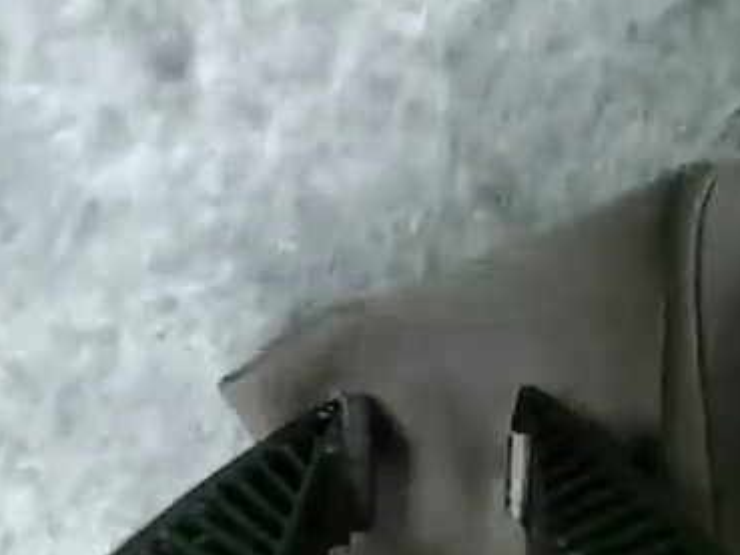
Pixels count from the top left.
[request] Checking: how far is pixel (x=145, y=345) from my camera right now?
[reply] Approximately 0.14 m
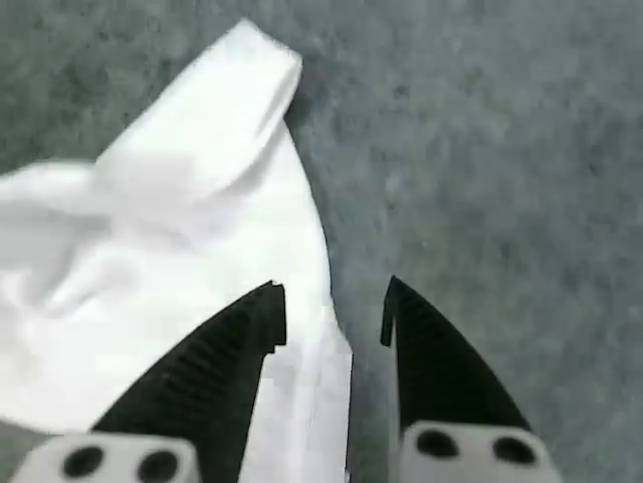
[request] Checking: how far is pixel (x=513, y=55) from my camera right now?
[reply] Approximately 0.19 m
